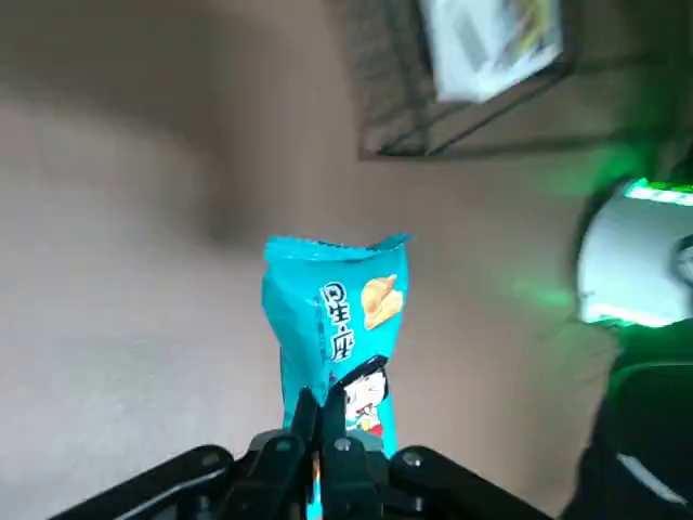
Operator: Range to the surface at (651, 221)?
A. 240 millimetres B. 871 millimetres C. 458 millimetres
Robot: C.
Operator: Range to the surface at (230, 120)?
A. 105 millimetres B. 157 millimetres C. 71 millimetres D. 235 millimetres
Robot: D.
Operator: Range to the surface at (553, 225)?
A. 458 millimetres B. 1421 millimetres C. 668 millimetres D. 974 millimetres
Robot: A.
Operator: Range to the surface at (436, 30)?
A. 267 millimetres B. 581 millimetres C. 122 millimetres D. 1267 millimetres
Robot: A.
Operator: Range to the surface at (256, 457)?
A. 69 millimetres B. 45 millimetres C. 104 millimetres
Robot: C.
